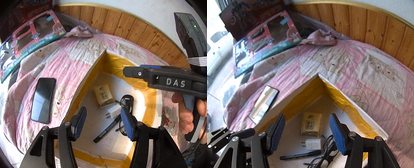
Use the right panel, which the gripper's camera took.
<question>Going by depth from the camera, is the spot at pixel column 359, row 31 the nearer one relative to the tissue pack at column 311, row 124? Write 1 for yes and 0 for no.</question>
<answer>0</answer>
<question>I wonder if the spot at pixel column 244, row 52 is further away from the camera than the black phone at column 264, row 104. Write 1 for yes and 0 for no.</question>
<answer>1</answer>
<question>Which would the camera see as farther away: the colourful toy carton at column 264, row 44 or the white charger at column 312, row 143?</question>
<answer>The colourful toy carton is further.</answer>
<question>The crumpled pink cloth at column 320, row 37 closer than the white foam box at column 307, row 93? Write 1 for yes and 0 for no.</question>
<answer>0</answer>
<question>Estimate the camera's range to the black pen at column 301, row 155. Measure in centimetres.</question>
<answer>The camera is 22.2 centimetres from the black pen at column 301, row 155.</answer>
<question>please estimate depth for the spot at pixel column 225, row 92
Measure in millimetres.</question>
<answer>Estimated at 458 millimetres.</answer>
